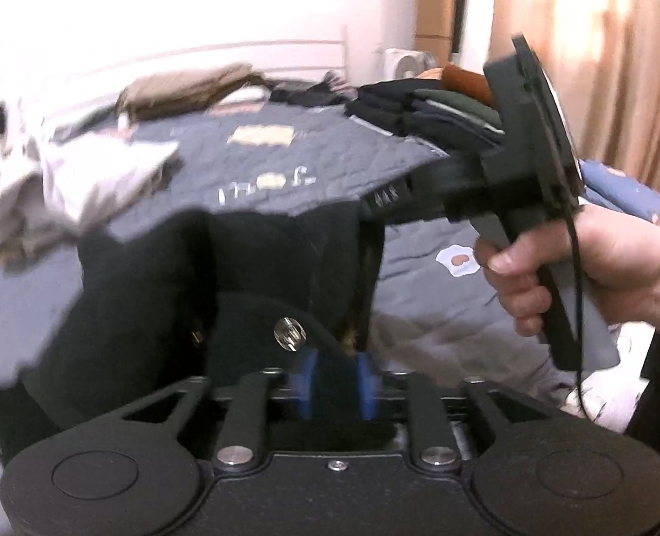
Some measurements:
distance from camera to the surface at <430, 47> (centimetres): 173.1
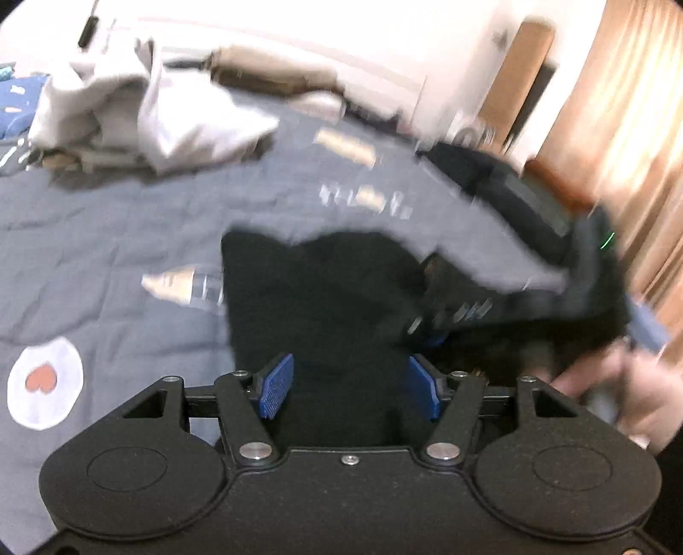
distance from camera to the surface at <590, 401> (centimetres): 14.9
